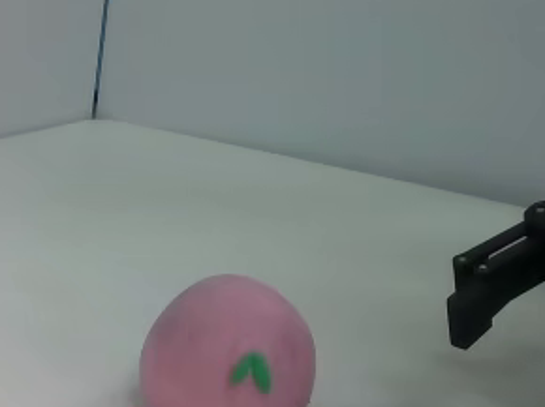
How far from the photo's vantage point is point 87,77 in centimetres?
86.5

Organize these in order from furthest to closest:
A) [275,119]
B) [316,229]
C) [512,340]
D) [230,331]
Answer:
[275,119]
[316,229]
[512,340]
[230,331]

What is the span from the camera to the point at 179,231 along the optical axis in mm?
632

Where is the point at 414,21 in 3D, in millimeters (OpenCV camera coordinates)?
(100, -129, 809)

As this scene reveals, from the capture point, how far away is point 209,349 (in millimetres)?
391

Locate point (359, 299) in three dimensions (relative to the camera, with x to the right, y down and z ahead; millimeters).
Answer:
(42, 46, 556)

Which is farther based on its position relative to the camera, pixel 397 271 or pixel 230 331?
pixel 397 271

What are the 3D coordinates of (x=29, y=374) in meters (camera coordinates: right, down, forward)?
(-0.092, 0.064, 0.430)

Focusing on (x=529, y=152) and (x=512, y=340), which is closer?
(x=512, y=340)

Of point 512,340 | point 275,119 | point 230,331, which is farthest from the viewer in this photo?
point 275,119

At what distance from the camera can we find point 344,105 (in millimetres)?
836

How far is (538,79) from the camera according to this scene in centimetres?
79.2

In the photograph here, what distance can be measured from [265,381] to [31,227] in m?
0.25

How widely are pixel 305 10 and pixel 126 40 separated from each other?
0.474 feet

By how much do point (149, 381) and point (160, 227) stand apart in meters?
0.24

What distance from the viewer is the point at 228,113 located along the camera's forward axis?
2.836 feet

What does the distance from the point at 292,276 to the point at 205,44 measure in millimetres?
326

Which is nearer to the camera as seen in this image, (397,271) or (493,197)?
(397,271)

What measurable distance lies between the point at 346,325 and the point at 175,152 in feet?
1.07

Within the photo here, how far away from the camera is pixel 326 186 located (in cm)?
77.4

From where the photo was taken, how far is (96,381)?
0.43 m

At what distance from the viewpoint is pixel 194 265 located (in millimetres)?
577

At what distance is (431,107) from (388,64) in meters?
0.04
